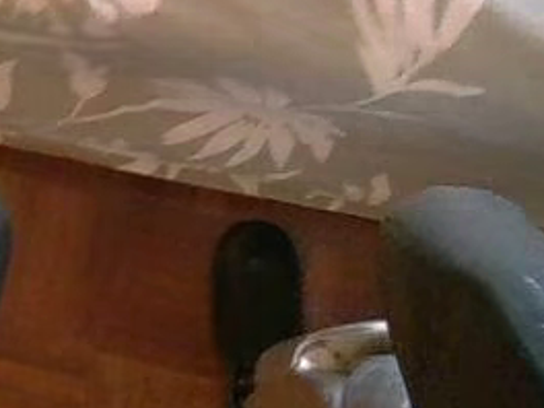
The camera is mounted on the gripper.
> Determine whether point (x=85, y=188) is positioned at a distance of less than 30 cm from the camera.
No
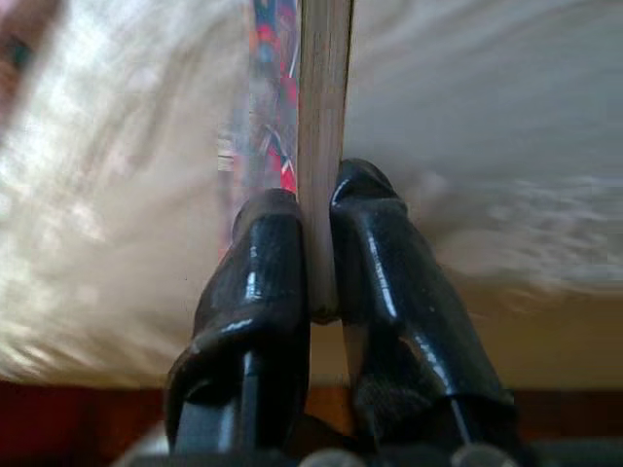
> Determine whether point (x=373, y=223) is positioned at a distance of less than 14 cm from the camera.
Yes
